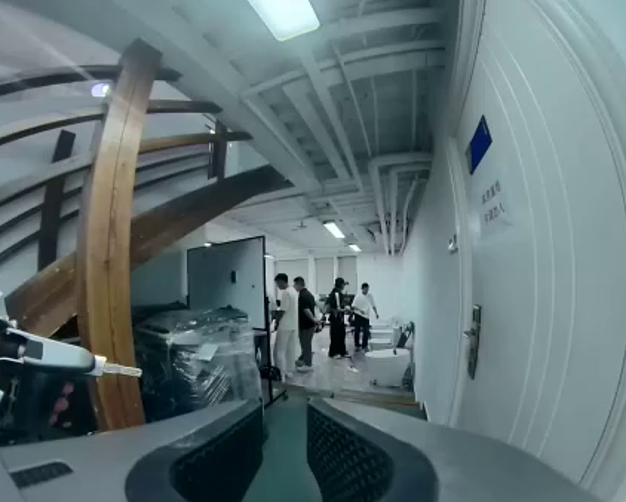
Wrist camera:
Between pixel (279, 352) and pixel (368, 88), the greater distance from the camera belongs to pixel (279, 352).
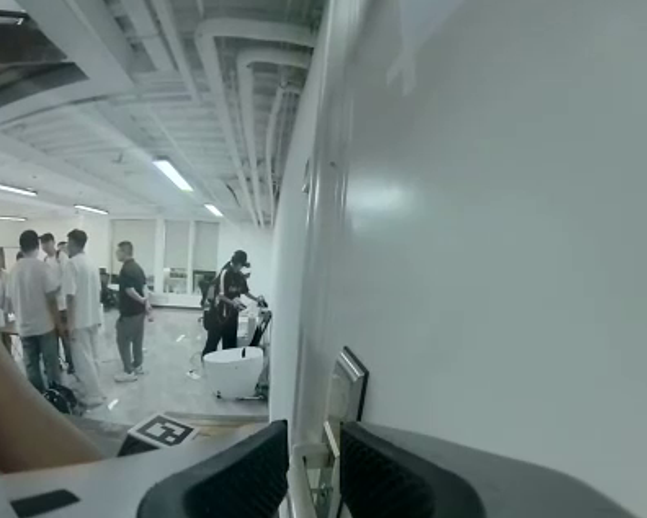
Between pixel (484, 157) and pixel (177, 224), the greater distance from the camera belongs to pixel (177, 224).
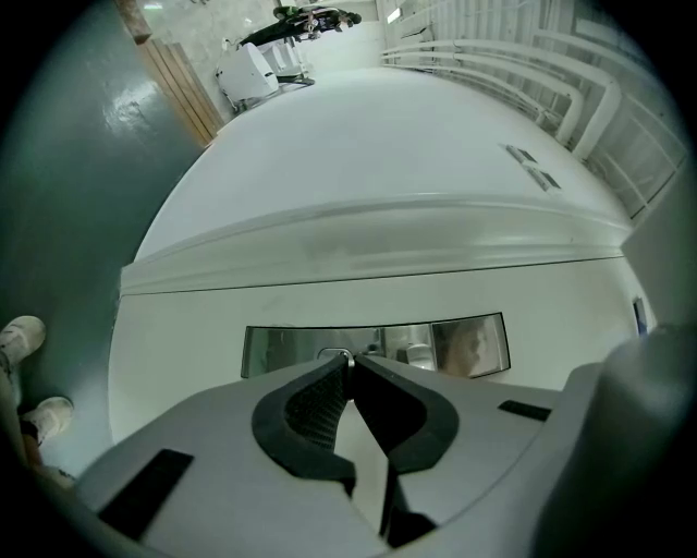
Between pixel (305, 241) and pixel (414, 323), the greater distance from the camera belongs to pixel (305, 241).
